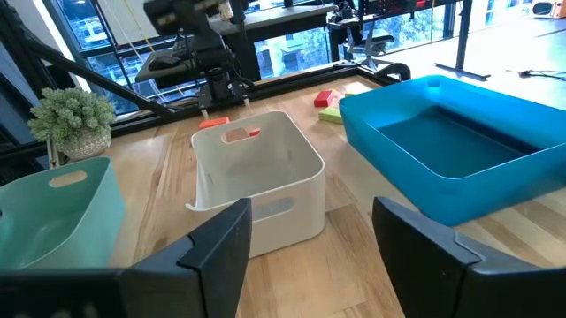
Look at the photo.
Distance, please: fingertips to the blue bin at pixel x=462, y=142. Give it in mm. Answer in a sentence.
The distance from the fingertips to the blue bin at pixel x=462, y=142 is 396 mm.
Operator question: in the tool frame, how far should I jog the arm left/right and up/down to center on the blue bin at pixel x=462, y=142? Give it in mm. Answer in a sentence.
To line the gripper up with the blue bin at pixel x=462, y=142 in its own frame, it should move 245 mm to the right and 66 mm down.
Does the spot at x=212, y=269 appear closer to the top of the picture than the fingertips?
No.
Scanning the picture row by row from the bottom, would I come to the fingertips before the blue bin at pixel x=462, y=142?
Yes.
